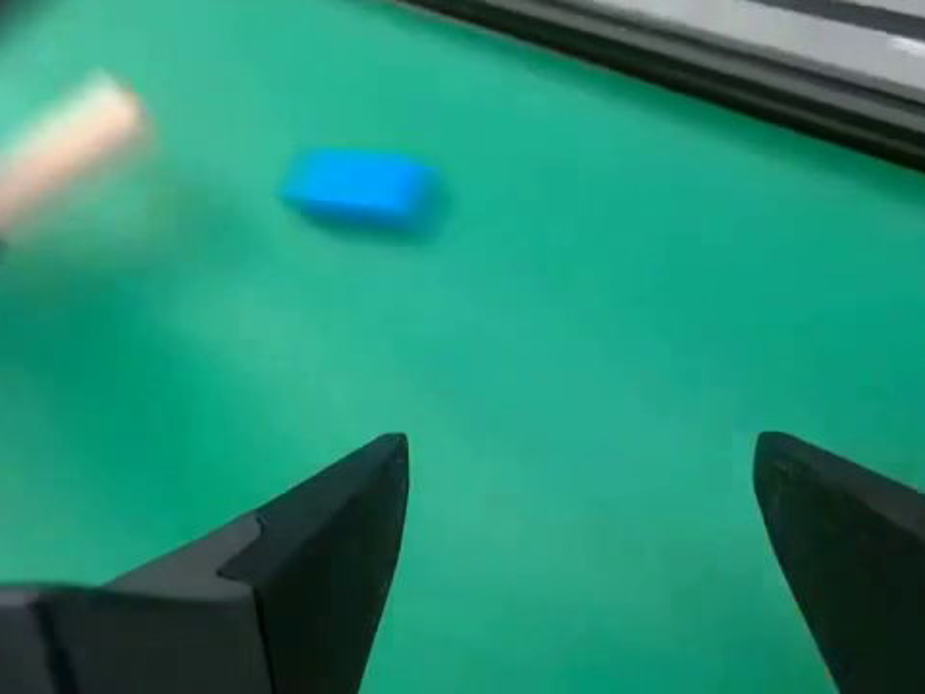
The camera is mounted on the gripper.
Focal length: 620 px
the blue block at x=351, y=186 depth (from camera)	0.28 m
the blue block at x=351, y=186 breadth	0.04 m
